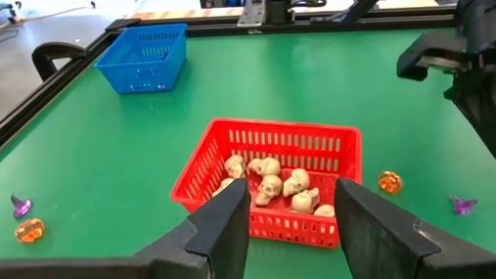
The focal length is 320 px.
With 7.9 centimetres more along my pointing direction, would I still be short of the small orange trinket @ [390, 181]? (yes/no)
yes
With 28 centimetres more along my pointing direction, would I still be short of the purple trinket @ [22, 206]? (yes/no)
no
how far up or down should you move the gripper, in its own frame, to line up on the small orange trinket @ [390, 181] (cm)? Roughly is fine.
9 centimetres down
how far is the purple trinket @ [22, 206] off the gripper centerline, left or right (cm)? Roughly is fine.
25 centimetres to the left
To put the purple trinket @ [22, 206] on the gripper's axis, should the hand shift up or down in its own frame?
down
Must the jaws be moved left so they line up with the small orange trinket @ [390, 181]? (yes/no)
no
